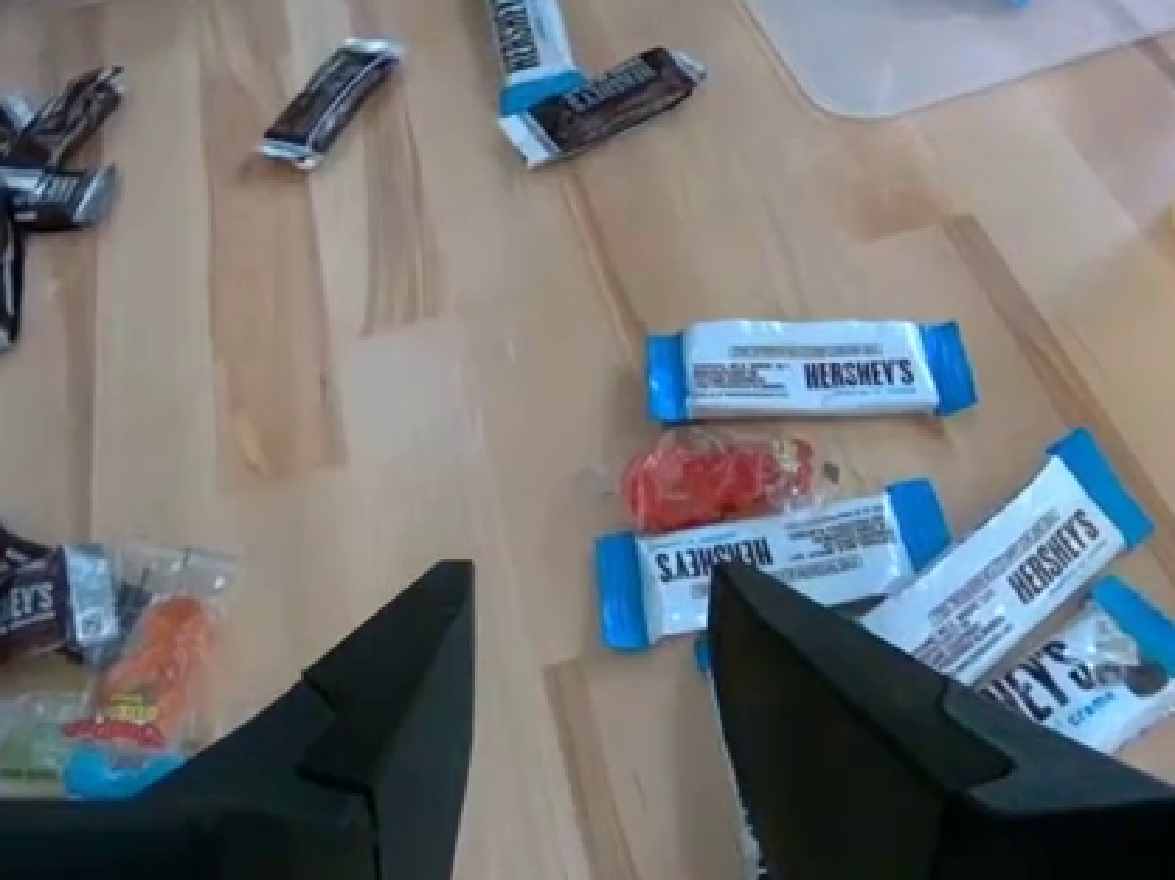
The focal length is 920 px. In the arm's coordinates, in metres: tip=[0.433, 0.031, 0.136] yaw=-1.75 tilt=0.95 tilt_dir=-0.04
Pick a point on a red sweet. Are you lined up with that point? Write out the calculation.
Red sweet: at (721, 476)
Where the gripper would land, going straight down: (679, 835)
Error right in the picture ≈ 0.019 m
Error up in the picture ≈ 0.087 m
Picture right, in the arm's axes = (cos(yaw), sin(yaw)) = (cos(-1.75), sin(-1.75)) = (-0.178, -0.984)
Picture up, in the arm's axes = (-sin(yaw), cos(yaw)) = (0.984, -0.178)
Move = error right · picture right + error up · picture up = 0.019 · (-0.178, -0.984) + 0.087 · (0.984, -0.178) = (0.082, -0.034) m
Goal = tip + move = (0.433, 0.031) + (0.082, -0.034) = (0.515, -0.003) m
Distance to move = √(0.082² + (-0.034)²) = 0.089 m
Lined up (within 0.02 m)? 0.089 ≥ 0.02, so no
